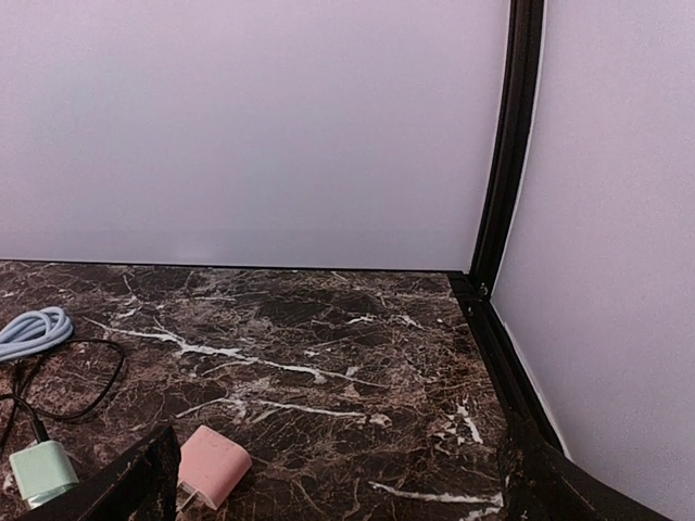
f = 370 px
<question>Camera-to-spot at (551, 370) range?</question>
<answer>31.9 cm.</answer>
<question>Checking: how far is the spot at (392, 220) from my camera right now?</question>
<answer>46.0 cm.</answer>
<question>Which of the spot at (454, 138) or the spot at (285, 444) is the shorter distance from the camera?</question>
<answer>The spot at (285, 444).</answer>
